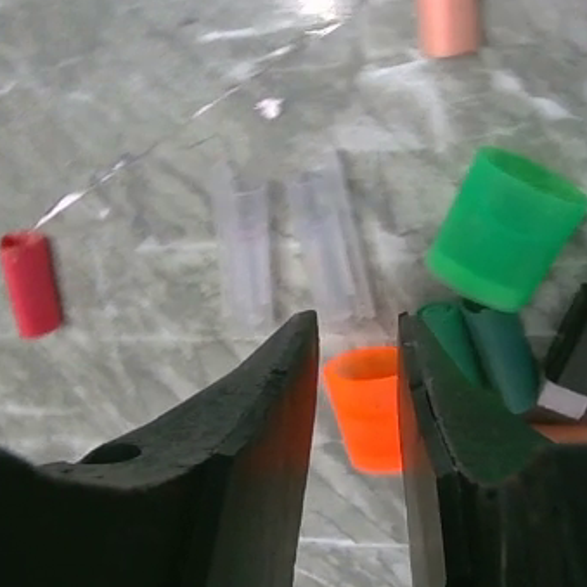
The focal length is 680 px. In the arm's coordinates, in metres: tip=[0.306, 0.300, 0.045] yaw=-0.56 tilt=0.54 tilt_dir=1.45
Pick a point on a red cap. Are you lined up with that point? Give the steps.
Red cap: at (25, 250)
Where the gripper would land: (386, 276)
Offset right in the image ≈ -0.103 m
Offset up in the image ≈ -0.001 m
Image right, in the arm's axes = (cos(yaw), sin(yaw)) = (cos(-0.56), sin(-0.56)) = (0.847, -0.531)
Image up, in the arm's axes = (-sin(yaw), cos(yaw)) = (0.531, 0.847)
Move = offset right × image right + offset up × image up = -0.103 × (0.847, -0.531) + (-0.001) × (0.531, 0.847) = (-0.088, 0.054) m
Target = tip + move = (0.306, 0.300) + (-0.088, 0.054) = (0.218, 0.354) m
Length of the move = √((-0.088)² + 0.054²) = 0.103 m
Lined up (within 0.02 m)? 0.103 ≥ 0.02, so no
